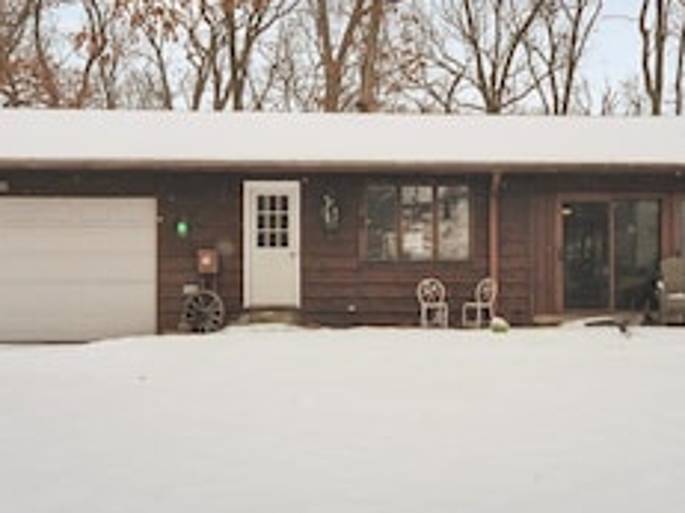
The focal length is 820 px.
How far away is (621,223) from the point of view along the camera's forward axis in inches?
509

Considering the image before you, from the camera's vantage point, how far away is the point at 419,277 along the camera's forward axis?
12.5 metres

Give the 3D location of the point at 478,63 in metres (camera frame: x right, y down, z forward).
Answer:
(4.04, -5.55, 23.78)

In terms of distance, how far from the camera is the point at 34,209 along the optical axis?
490 inches

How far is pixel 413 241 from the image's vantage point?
12.6 m

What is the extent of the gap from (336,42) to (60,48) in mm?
7489

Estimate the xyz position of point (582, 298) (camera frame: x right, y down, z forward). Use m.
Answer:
(3.87, 0.67, 12.82)

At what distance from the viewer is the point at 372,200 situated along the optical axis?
496 inches

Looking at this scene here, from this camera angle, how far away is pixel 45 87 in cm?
2187

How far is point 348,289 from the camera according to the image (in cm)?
1248

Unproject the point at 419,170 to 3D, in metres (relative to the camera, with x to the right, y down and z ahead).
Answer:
(1.17, -1.23, 11.93)

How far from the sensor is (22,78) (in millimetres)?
21819

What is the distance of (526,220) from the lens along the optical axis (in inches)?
497
